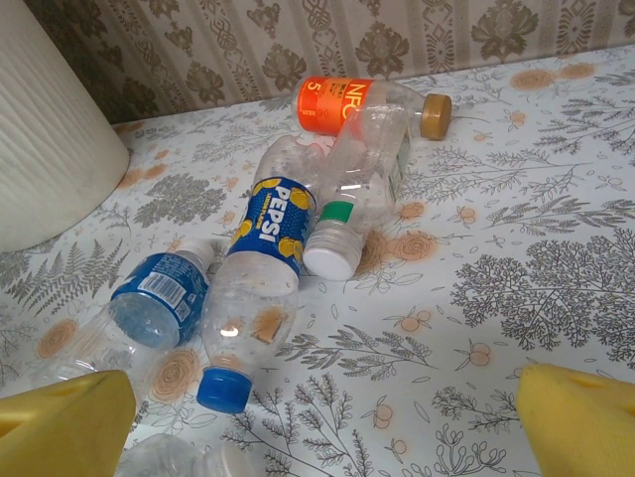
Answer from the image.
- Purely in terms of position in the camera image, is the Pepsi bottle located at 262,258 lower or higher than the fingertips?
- Higher.
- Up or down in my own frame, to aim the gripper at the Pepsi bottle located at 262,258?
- Down.
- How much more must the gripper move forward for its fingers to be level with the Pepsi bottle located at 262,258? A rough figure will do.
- Approximately 16 cm.
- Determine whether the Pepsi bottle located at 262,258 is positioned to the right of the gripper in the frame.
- No.
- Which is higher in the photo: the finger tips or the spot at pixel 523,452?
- The finger tips.
